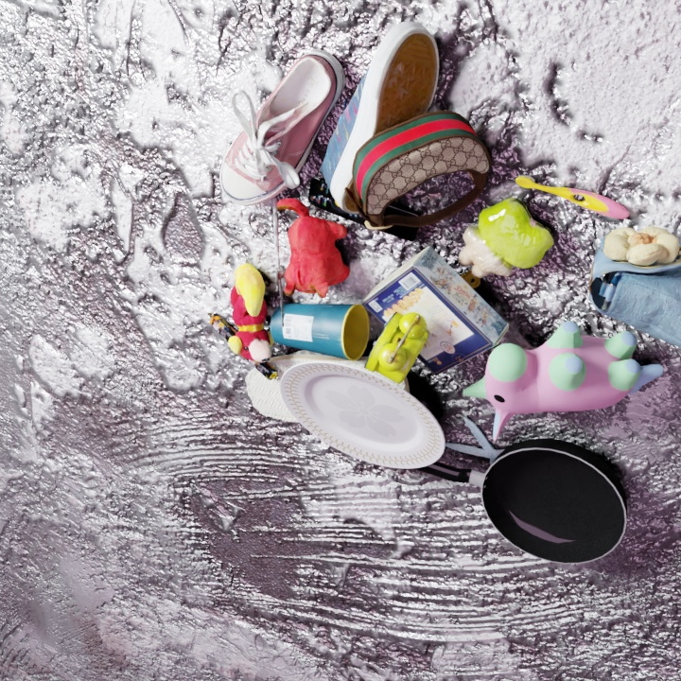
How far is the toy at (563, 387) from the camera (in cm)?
108.9
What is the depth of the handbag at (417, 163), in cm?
100.0
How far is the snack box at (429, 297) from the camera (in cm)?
111.0
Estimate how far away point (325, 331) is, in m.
1.157
